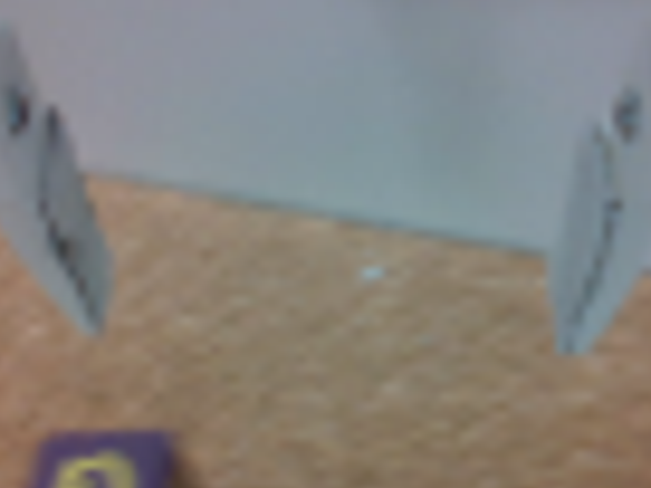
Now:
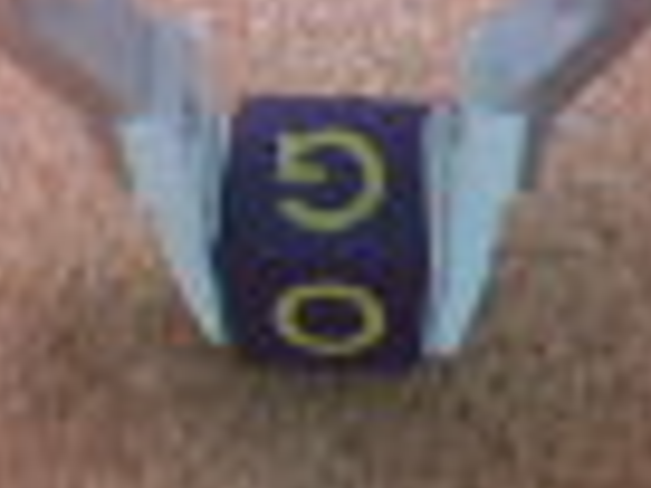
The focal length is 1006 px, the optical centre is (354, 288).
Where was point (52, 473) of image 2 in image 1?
out of view
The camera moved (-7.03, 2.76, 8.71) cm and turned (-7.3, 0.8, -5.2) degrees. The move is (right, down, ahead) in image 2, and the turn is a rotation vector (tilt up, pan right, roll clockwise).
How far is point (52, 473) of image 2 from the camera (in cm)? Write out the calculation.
Same point in image 1: out of view, so can't triangulate
Depth ~ 17.8 cm
